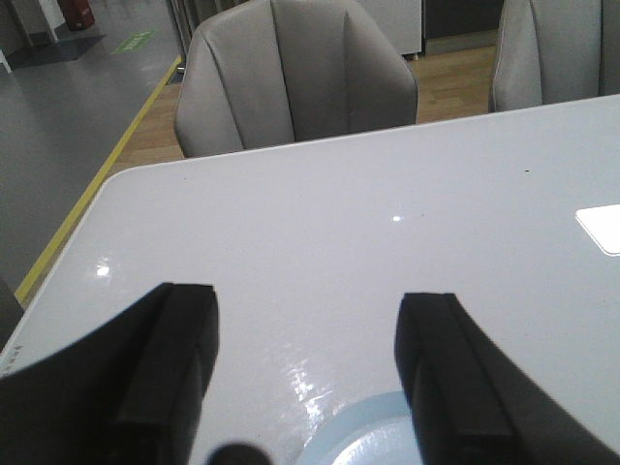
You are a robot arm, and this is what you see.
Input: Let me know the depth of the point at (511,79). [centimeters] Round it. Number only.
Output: 84
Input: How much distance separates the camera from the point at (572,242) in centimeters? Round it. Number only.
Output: 51
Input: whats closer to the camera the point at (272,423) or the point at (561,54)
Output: point at (272,423)
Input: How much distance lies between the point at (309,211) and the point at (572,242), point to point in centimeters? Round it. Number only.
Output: 31
